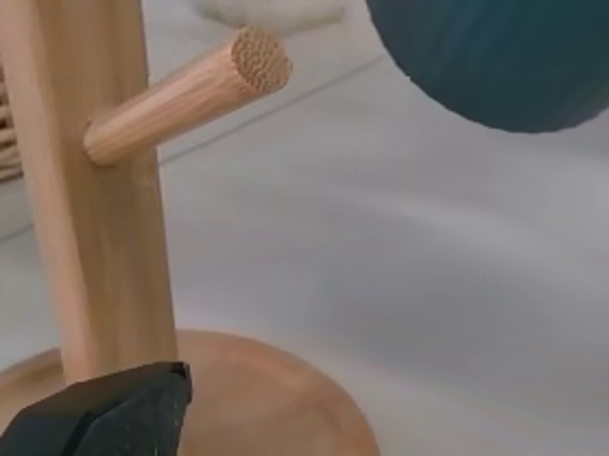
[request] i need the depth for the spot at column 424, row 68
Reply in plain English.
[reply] About 19.7 cm.
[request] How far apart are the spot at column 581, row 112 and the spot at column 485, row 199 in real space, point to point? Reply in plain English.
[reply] I'd say 19.3 cm.
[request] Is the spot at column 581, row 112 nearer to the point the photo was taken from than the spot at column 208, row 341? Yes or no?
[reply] yes
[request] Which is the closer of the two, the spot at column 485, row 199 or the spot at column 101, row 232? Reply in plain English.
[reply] The spot at column 101, row 232 is nearer.
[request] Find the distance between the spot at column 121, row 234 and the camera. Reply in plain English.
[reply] About 17.9 cm.
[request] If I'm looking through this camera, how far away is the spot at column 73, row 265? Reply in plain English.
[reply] I'd estimate 17.6 cm.
